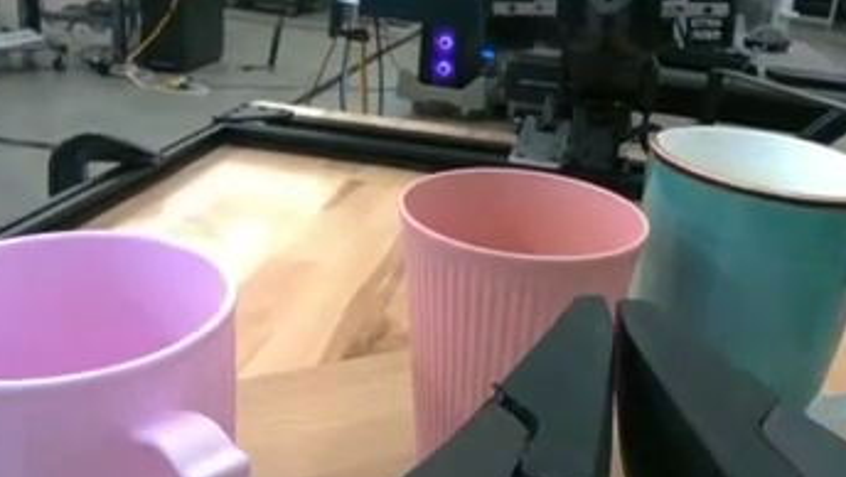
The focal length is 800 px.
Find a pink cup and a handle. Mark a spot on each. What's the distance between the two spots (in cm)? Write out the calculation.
Pink cup: at (45, 345), depth: about 25.1 cm
Handle: at (185, 438), depth: about 18.5 cm
Difference in the image plane: about 7.5 cm
Depth difference = 25.1 - 18.5 = 6.6 cm
Distance = sqrt(difference in the image plane^2 + depth difference^2) = sqrt(7.5^2 + 6.6^2) = 10.0 cm
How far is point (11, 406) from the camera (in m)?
0.177
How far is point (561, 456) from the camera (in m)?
0.064
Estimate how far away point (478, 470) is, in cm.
6.1
